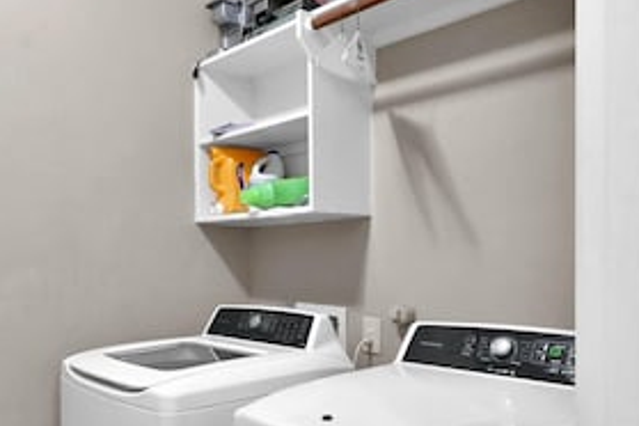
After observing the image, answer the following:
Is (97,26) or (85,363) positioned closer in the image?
(85,363)

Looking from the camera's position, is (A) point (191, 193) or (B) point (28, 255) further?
(A) point (191, 193)

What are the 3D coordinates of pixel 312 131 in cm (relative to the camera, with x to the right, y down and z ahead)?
(-4, -25, 191)

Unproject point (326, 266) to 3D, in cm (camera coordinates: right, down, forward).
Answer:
(1, 21, 220)

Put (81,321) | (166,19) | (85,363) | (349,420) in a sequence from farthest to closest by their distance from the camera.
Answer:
1. (166,19)
2. (81,321)
3. (85,363)
4. (349,420)

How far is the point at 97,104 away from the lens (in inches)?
80.9

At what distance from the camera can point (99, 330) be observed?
6.45ft

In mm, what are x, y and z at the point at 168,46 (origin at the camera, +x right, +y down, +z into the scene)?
(-596, -625, 2290)

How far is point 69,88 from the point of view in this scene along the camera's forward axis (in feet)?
6.53

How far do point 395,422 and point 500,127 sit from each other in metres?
1.00

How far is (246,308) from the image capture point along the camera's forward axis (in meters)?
2.07

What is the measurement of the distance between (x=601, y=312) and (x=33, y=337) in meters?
1.72

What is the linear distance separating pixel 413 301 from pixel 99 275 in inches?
42.5

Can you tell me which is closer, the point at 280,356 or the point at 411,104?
the point at 280,356

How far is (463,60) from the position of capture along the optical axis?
6.20 ft

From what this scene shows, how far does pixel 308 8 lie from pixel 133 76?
2.24 ft

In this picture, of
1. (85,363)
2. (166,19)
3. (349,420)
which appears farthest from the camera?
(166,19)

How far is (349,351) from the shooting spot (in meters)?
2.07

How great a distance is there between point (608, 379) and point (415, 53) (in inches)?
60.3

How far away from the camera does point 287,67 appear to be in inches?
91.3

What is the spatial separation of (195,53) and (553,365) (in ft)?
5.66

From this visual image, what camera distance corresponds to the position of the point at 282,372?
156cm

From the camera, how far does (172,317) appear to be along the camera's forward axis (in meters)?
2.19
